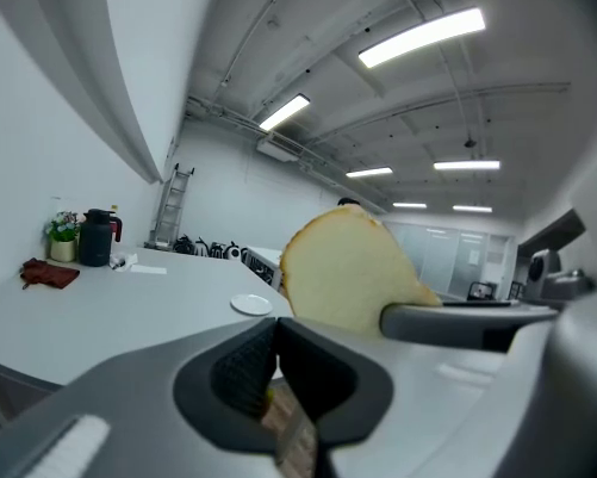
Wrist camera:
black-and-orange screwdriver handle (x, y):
black-and-orange screwdriver handle not found
